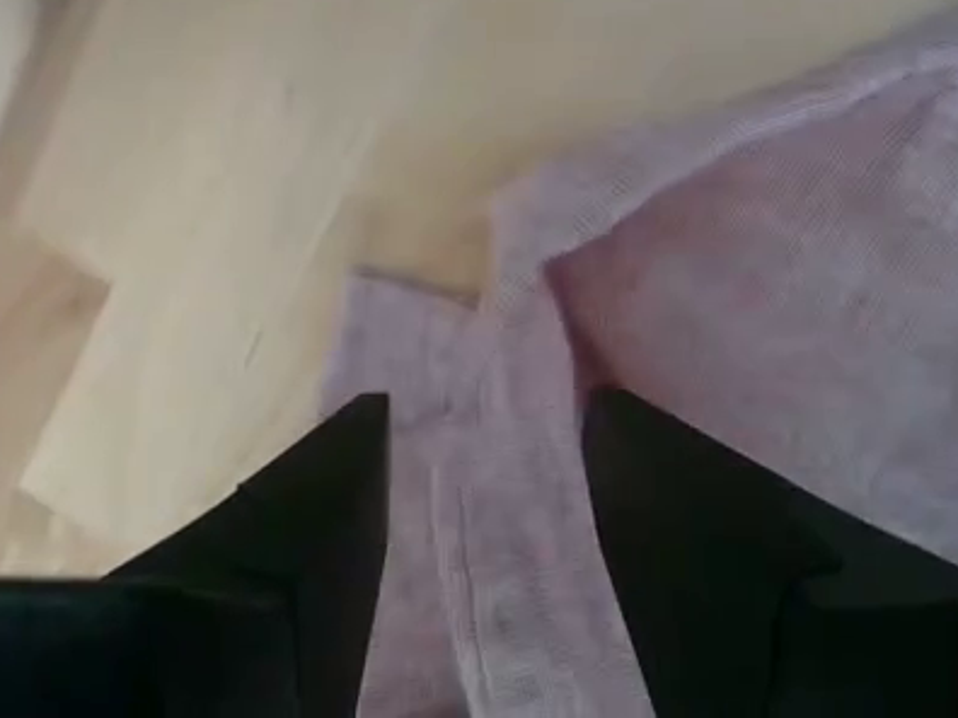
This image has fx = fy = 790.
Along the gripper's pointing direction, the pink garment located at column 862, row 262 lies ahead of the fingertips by 8.6 cm.
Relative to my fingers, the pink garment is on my right.
